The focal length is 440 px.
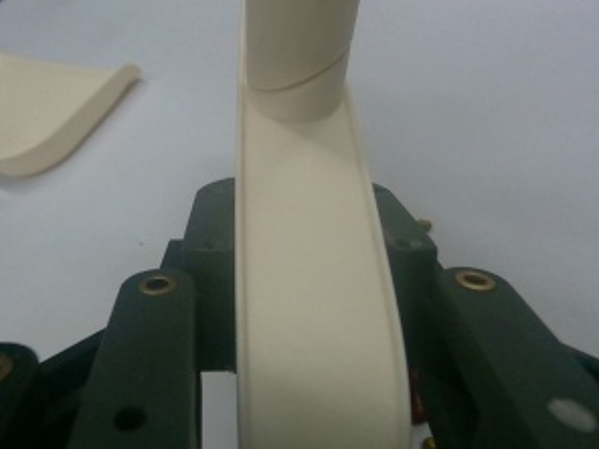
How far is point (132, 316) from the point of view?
6.4cm

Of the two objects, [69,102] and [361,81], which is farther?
[69,102]

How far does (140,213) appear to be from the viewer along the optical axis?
8.32 inches

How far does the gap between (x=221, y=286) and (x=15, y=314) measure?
16.1 cm

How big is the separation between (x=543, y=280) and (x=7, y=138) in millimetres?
305

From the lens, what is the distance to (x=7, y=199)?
237mm

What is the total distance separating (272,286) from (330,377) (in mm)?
17

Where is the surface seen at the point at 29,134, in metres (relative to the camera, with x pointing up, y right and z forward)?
(0.058, -0.174, 0.266)

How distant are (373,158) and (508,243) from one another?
0.067m

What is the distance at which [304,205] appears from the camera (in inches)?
3.20

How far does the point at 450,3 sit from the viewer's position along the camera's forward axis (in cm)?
26.7

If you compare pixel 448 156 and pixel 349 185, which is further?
pixel 448 156

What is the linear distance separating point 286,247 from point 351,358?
0.021 m

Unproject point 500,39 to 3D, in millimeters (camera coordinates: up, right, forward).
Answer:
(97, 105, 239)

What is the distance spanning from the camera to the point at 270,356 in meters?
0.067

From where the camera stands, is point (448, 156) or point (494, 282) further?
point (448, 156)

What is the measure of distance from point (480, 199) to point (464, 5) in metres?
0.145

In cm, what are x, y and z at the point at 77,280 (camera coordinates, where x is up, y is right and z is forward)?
(-2.6, -10.2, 19.3)

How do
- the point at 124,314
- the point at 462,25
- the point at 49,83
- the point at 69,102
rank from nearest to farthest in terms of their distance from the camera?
1. the point at 124,314
2. the point at 462,25
3. the point at 69,102
4. the point at 49,83

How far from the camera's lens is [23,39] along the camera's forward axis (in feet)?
1.178

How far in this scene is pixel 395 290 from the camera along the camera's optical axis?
0.083 metres

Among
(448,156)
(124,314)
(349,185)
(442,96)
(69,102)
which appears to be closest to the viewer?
(124,314)

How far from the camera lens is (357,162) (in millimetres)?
88
